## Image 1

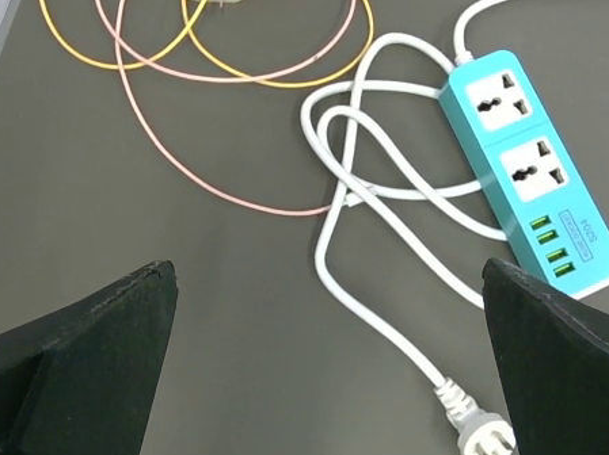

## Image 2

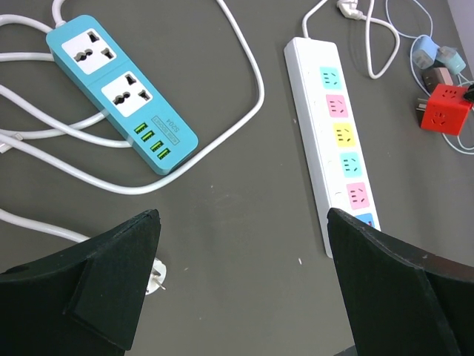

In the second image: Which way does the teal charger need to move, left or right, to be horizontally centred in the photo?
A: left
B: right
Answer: B
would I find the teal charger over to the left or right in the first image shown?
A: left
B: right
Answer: B
